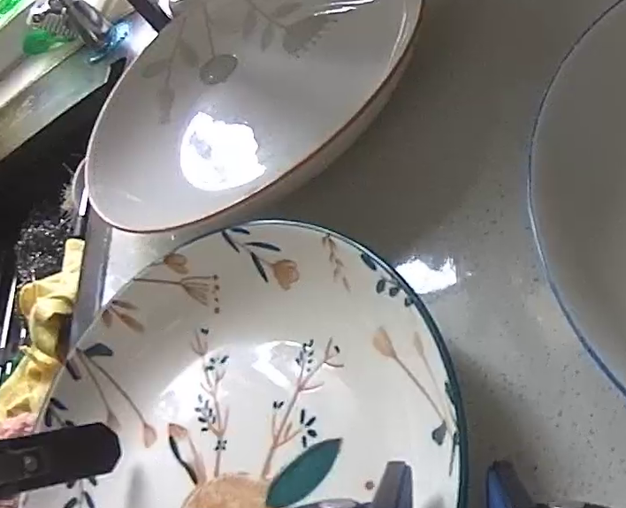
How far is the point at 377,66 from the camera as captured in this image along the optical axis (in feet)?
0.964

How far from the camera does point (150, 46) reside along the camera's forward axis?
36.5cm

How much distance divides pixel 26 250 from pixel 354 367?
0.394m

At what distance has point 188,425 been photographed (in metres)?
0.238

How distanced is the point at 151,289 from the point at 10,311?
1.186 feet

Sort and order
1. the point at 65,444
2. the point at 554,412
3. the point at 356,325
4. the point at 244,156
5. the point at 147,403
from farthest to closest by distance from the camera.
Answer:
the point at 244,156, the point at 147,403, the point at 65,444, the point at 356,325, the point at 554,412

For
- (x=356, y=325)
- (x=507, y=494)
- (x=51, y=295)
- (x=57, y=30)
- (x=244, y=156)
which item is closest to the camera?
(x=507, y=494)

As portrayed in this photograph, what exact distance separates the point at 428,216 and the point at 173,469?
0.441 feet

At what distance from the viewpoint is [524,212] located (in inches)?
8.33

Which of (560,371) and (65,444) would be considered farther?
(65,444)

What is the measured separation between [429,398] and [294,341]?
0.072 meters

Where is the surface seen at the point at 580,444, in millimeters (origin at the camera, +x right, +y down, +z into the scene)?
(72, 52, 161)

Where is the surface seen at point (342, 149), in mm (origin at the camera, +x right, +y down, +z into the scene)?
(11, -42, 261)

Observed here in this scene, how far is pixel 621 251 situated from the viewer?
0.557ft

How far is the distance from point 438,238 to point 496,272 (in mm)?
27

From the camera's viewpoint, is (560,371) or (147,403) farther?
(147,403)

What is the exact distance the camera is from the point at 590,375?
0.561 ft

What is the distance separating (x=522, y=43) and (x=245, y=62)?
165 mm

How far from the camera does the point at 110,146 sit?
0.343m

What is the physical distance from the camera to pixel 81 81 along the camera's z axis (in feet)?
1.603

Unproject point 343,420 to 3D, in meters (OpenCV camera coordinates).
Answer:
(0.009, 0.053, 0.202)

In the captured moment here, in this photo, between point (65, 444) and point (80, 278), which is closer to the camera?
point (65, 444)

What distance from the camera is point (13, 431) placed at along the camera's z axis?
1.116 ft
